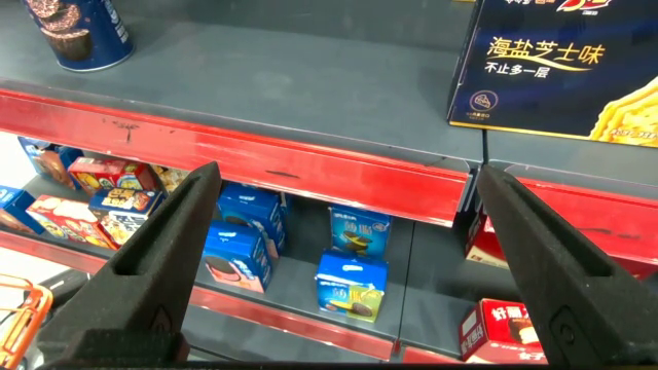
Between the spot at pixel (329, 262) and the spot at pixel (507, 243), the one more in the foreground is the spot at pixel (507, 243).
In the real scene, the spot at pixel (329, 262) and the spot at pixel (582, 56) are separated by 0.377 metres, point to point.
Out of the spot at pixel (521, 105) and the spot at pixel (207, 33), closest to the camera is the spot at pixel (521, 105).
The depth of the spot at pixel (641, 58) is 0.178 metres.
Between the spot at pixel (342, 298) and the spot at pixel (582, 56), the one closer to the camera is the spot at pixel (582, 56).
